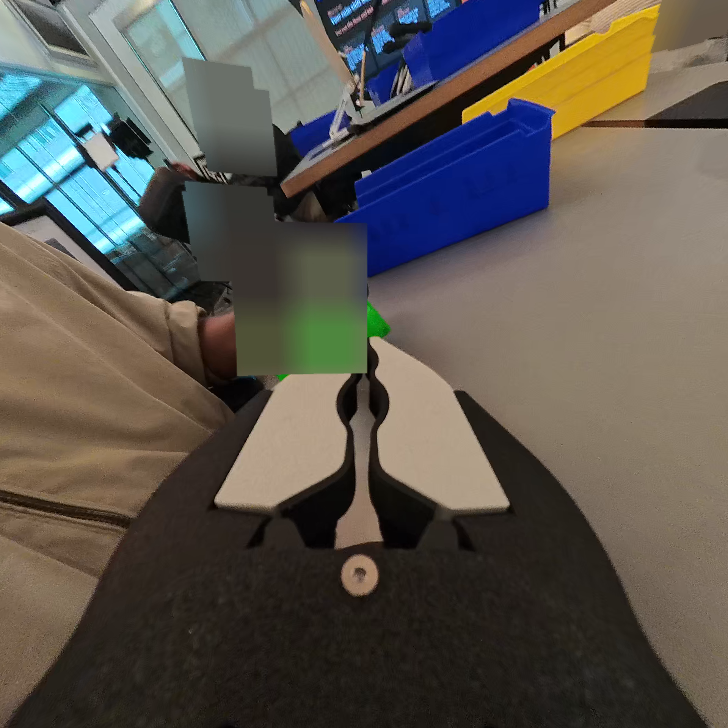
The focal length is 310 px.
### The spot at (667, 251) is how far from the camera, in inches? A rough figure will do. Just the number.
10

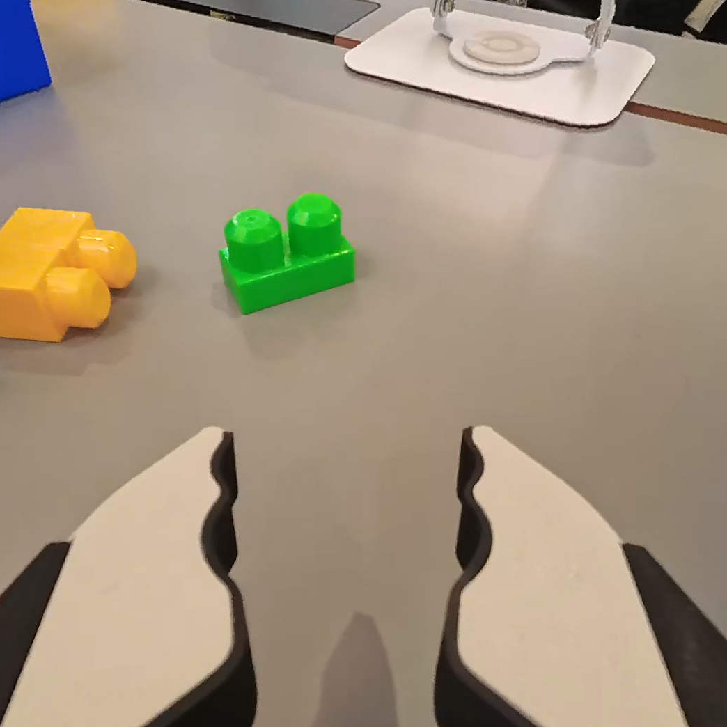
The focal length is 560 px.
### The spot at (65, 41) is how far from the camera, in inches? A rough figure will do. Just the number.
22

